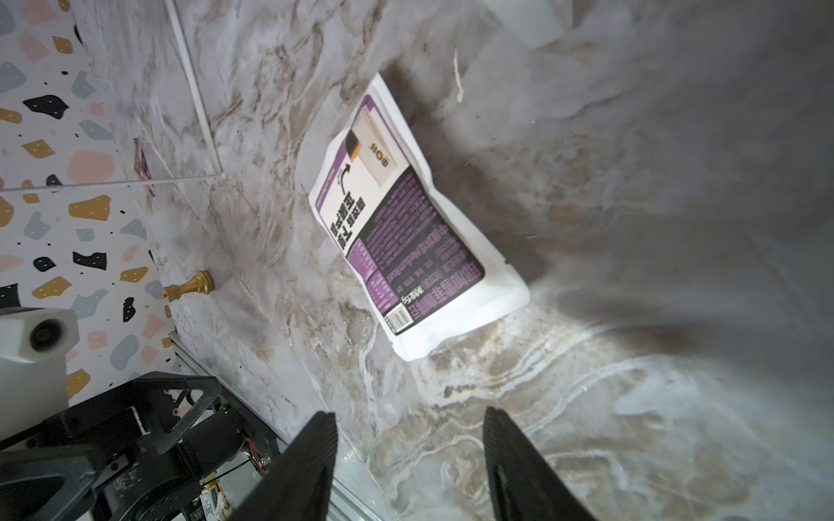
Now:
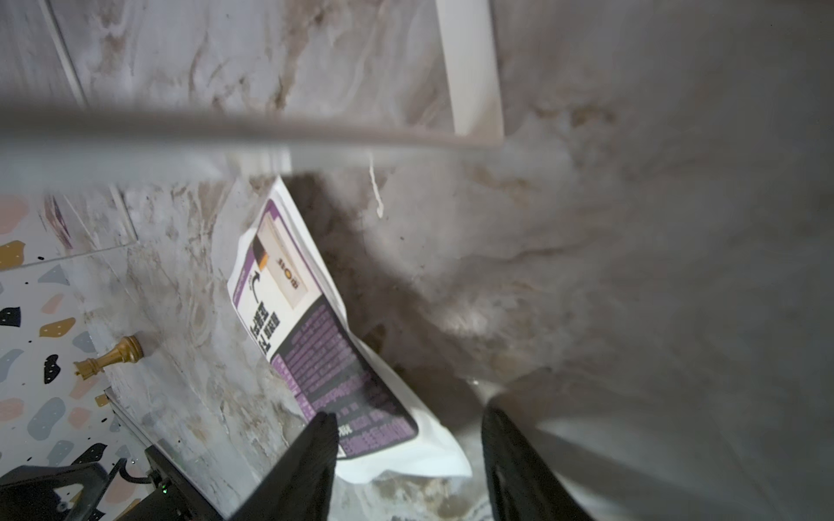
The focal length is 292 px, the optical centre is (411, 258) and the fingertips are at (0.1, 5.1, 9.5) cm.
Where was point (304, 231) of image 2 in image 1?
[396, 114]
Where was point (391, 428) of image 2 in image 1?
[461, 275]
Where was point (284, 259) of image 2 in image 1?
[376, 143]
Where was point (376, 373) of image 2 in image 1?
[453, 224]
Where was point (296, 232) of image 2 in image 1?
[389, 117]
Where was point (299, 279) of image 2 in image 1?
[390, 157]
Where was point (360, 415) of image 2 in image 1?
[434, 271]
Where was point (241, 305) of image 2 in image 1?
[325, 205]
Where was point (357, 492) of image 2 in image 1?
[414, 371]
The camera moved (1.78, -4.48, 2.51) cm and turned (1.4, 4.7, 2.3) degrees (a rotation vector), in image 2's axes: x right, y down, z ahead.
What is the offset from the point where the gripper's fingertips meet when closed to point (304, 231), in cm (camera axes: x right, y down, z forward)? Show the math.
In image 1: (396, 114)
Lens distortion: small, but non-square pixels can throw off triangulation
Depth by eye: about 9.9 cm
Right of the camera = (x - centre x) * depth / focal length = (304 - 411) * 9.9 / 292 = -3.6 cm
Down from the camera = (y - centre y) * depth / focal length = (231 - 258) * 9.9 / 292 = -0.9 cm
From the fingertips = (right, down, depth) - fingertips = (-3.6, -0.9, 9.9) - (0.1, 5.1, 9.5) = (-3.7, -6.0, 0.4) cm
Is that point where the fingertips would close? no
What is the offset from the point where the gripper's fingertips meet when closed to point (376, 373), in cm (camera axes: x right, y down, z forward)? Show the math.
In image 1: (453, 224)
Lens distortion: small
Without the rotation = (453, 224) rotated by (-1.4, -4.7, -2.3) degrees = (427, 230)
Disparity in y = 230 - 373 = -143 px
Pixels from centre = 230 - 258 = -28 px
Depth = (focal length * move down - pixels from centre * move ahead) / disparity = (292 * (-4.48) - (-28) * 2.51) / (-143) = (-1308.16 - (-70.28)) / (-143) = -1237.88 / (-143) = 8.7 cm
Right of the camera: about -1.0 cm
Down from the camera: about 3.2 cm
From the fingertips = (right, down, depth) - fingertips = (-1.0, 3.2, 8.7) - (0.1, 5.1, 9.5) = (-1.1, -1.9, -0.8) cm
Is that point where the fingertips would close? no
